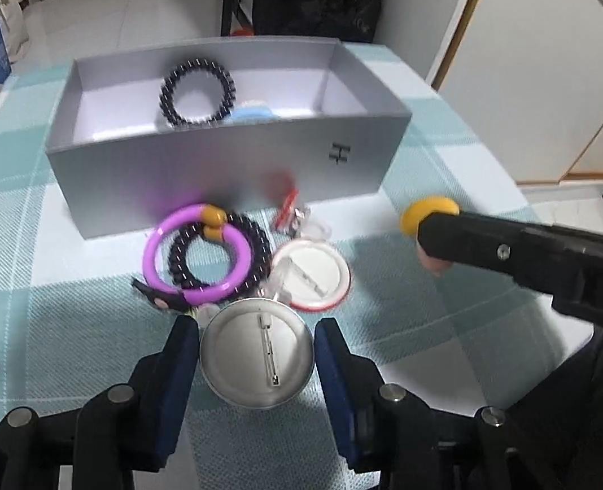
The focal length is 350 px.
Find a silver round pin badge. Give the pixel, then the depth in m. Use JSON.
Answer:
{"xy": [258, 355], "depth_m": 0.121}

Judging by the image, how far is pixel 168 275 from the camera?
161mm

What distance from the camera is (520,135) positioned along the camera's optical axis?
639mm

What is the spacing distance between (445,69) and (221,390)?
1.674ft

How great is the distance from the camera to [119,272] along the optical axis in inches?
6.12

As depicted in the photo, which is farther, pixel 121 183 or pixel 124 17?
pixel 124 17

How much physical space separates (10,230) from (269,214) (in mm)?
157

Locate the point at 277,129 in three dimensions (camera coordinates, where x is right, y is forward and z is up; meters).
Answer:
(-0.010, 0.151, 0.052)

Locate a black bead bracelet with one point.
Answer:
[197, 94]

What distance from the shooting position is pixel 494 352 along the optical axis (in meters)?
0.17

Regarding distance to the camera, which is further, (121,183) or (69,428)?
(121,183)

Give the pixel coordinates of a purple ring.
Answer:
(193, 257)

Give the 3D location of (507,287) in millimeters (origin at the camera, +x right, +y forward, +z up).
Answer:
(138, 201, -28)

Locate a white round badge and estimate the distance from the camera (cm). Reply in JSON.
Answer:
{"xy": [312, 276], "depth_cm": 17.5}

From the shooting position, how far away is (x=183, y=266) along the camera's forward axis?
15.9cm

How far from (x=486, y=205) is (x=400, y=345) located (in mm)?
147

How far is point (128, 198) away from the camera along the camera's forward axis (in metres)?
0.15

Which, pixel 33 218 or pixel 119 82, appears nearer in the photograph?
pixel 33 218

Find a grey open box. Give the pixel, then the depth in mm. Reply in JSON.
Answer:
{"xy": [222, 166], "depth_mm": 157}

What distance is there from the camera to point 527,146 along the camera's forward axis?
0.69 m

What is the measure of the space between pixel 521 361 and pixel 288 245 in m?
0.16

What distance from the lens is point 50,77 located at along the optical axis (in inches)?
9.49
